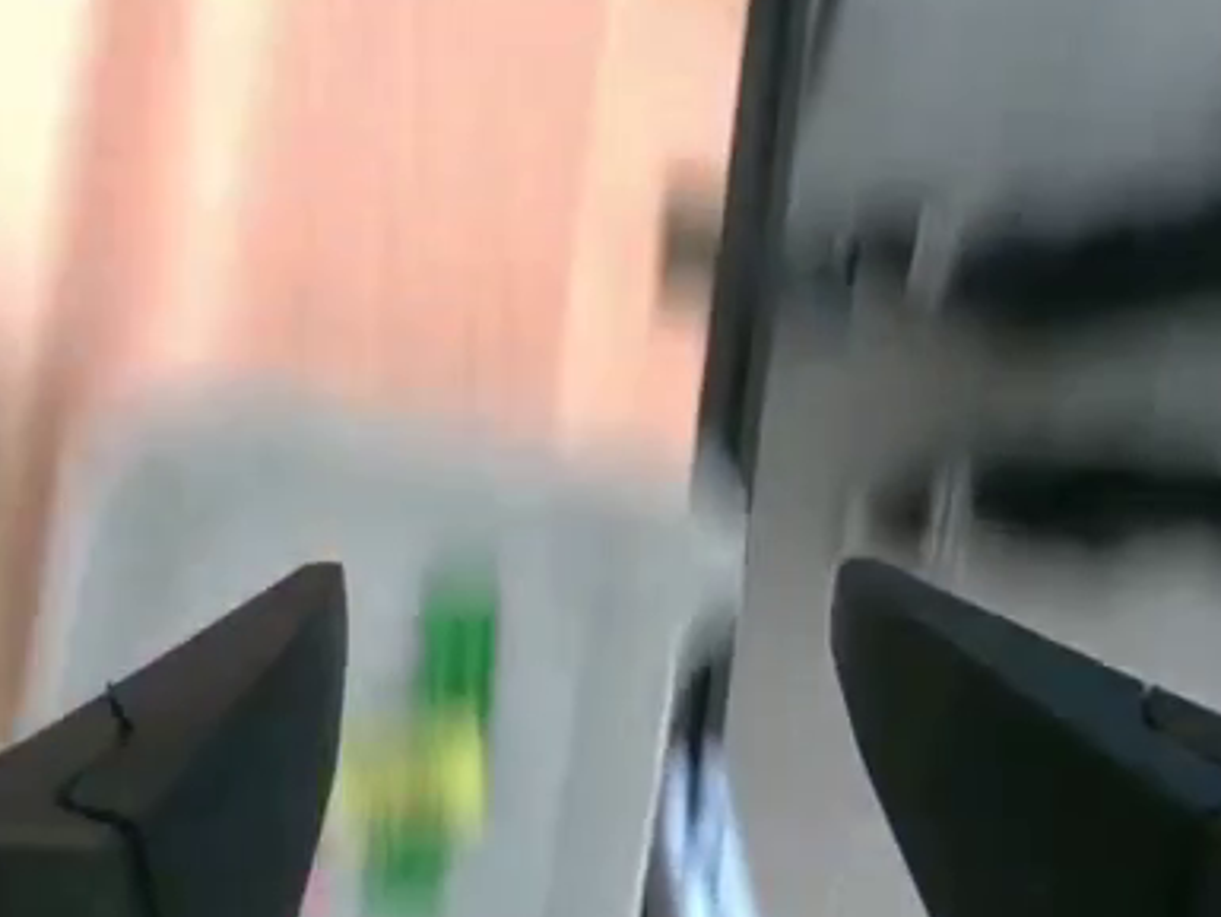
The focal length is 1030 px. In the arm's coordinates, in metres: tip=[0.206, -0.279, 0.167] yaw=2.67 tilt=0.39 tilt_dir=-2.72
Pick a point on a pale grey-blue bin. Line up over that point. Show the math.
Pale grey-blue bin: pixel (591, 569)
Where the gripper would land: (377, 477)
Gap right in the picture ≈ 0.061 m
Gap up in the picture ≈ -0.028 m
Picture right, in the arm's axes = (cos(yaw), sin(yaw)) = (cos(2.67), sin(2.67)) = (-0.891, 0.454)
Picture up, in the arm's axes = (-sin(yaw), cos(yaw)) = (-0.454, -0.891)
Move = gap right × picture right + gap up × picture up = 0.061 × (-0.891, 0.454) + (-0.028) × (-0.454, -0.891) = (-0.042, 0.053) m
New position = tip + move = (0.206, -0.279) + (-0.042, 0.053) = (0.164, -0.226) m
Length of the move = √((-0.042)² + 0.053²) = 0.068 m
Lined up to begin with (within 0.02 m)? 0.068 ≥ 0.02, so no
